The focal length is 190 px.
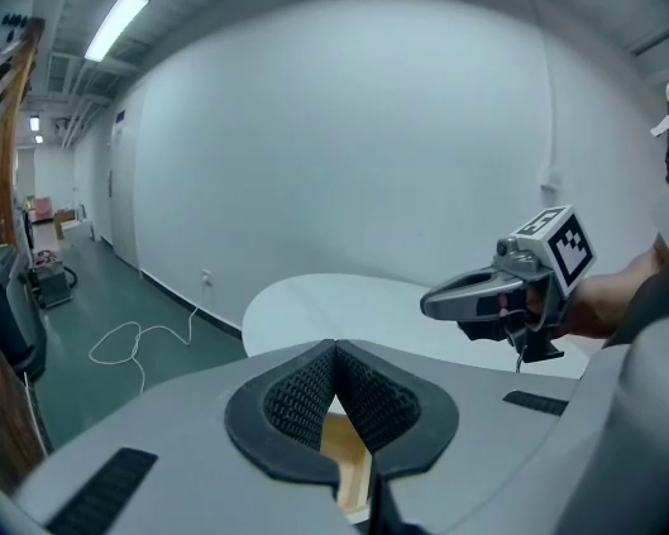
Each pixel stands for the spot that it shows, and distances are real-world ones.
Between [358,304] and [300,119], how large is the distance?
32.41 inches

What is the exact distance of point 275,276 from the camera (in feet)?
3.300

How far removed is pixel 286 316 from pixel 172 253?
141.7 cm

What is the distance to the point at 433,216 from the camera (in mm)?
706

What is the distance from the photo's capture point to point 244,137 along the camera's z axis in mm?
803

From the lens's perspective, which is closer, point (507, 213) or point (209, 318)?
point (507, 213)

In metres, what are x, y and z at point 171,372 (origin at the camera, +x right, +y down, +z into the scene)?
(-0.953, 0.651, 0.865)

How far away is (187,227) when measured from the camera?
1.108 meters

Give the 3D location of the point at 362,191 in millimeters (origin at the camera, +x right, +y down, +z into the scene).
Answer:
(117, -314, 749)

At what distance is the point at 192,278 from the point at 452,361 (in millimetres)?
1594

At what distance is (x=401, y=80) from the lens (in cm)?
54.5

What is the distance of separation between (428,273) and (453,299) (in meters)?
0.671

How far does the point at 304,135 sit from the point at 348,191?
33.2 centimetres

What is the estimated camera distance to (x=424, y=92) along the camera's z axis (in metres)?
0.542

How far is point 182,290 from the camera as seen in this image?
134.6cm

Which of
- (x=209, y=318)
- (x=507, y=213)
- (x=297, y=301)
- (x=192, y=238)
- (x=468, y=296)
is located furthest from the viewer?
(x=209, y=318)

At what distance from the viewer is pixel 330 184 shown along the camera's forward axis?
0.773 meters

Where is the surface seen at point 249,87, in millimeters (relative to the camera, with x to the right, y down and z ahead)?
(-452, -944, 705)

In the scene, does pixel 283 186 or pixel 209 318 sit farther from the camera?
pixel 209 318

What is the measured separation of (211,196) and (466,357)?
4.487 ft

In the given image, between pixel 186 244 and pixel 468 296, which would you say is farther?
pixel 186 244

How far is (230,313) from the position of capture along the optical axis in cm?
122.1

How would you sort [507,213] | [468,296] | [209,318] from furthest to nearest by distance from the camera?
[209,318], [507,213], [468,296]
